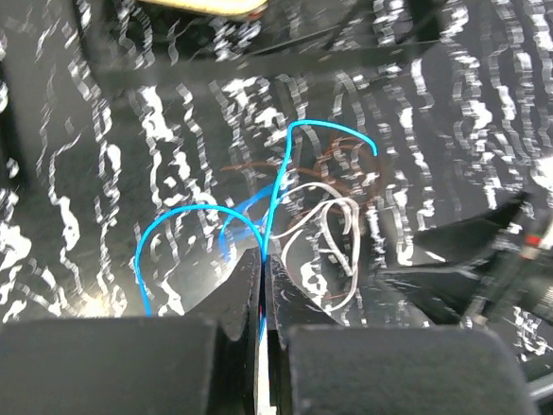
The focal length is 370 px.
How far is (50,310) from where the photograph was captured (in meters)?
0.358

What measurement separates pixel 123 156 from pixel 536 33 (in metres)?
0.639

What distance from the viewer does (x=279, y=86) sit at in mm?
454

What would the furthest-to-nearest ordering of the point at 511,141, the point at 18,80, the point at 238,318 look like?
the point at 511,141 > the point at 18,80 > the point at 238,318

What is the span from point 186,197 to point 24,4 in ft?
0.876

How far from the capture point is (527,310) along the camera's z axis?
29.8 cm

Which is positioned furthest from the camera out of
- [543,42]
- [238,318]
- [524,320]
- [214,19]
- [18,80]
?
[543,42]

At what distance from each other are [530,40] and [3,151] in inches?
28.81

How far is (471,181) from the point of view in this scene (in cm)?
51.3

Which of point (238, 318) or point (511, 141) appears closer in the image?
point (238, 318)

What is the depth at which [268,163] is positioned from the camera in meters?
0.438

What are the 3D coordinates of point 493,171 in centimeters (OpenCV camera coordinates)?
(30.9, -5.1, 52.5)

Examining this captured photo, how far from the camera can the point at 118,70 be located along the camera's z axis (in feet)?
1.132

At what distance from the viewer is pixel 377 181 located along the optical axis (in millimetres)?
473

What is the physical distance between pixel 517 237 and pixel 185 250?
305 millimetres

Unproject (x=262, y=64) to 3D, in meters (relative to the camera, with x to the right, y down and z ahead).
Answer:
(-0.016, -0.157, 0.407)

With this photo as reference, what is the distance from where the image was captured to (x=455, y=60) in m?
0.532

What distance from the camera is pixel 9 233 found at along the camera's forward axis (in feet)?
1.173

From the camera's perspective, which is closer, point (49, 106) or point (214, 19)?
point (49, 106)

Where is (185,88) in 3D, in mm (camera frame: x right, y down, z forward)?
(-104, -137, 421)

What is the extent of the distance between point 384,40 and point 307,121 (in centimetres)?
17.2

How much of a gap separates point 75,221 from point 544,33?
72.3 cm

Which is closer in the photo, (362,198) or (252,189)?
(252,189)
